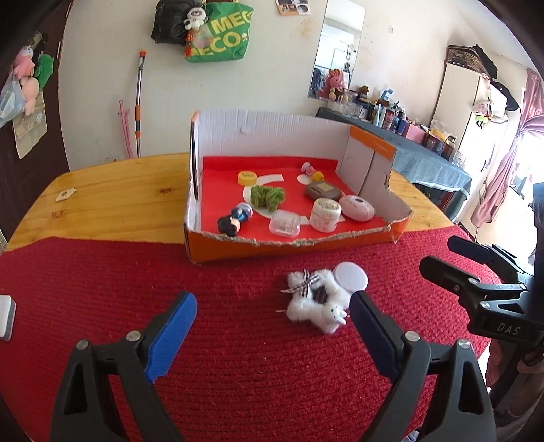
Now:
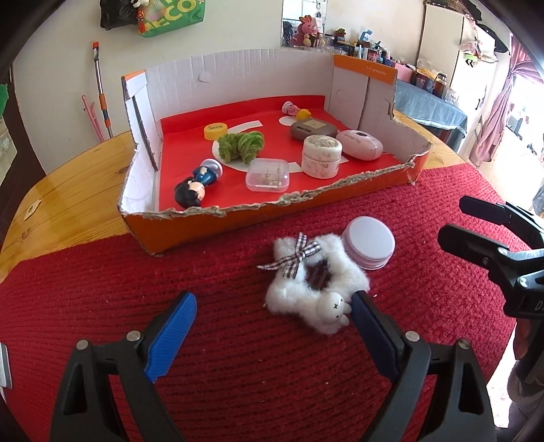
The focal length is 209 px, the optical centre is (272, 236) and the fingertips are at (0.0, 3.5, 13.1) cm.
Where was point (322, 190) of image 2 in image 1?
[322, 240]
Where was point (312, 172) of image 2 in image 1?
[317, 226]
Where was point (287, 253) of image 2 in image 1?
[299, 281]
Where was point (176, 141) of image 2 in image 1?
[214, 179]
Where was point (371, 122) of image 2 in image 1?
[370, 189]
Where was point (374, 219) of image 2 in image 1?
[356, 265]
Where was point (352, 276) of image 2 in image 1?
[342, 295]
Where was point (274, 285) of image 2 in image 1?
[293, 301]
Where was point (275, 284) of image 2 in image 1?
[294, 301]
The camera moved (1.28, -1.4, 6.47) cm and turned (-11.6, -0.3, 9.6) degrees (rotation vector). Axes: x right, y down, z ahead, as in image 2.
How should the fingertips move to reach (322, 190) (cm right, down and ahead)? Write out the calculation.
In image 1: (322, 240)
Lens distortion: small
Corrected for the turn = (322, 240) rotated by (11.6, 0.3, -9.6) degrees = (321, 189)
Shift in x = 321 - 322 = -1 px, too small to triangulate
Depth ≈ 11.4 cm
Right of the camera = (x - centre x) * depth / focal length = (322 - 272) * 11.4 / 209 = 2.7 cm
Down from the camera = (y - centre y) * depth / focal length = (190 - 236) * 11.4 / 209 = -2.5 cm
From the fingertips = (right, down, depth) - fingertips = (2.7, -2.5, 11.4) - (0.0, 3.5, 13.1) = (2.7, -6.0, -1.7) cm
Between the fingers? no
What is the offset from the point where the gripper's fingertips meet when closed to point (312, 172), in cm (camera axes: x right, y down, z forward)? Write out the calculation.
In image 1: (317, 226)
Lens distortion: small
Corrected for the turn = (317, 226) rotated by (11.6, 0.3, -9.6) degrees = (314, 175)
Shift in y = 175 - 172 = 3 px, too small to triangulate
Depth ≈ 17.8 cm
Right of the camera ≈ 3.6 cm
Down from the camera ≈ -5.7 cm
From the fingertips = (right, down, depth) - fingertips = (3.6, -5.7, 17.8) - (0.0, 3.5, 13.1) = (3.6, -9.2, 4.7) cm
Between the fingers? no
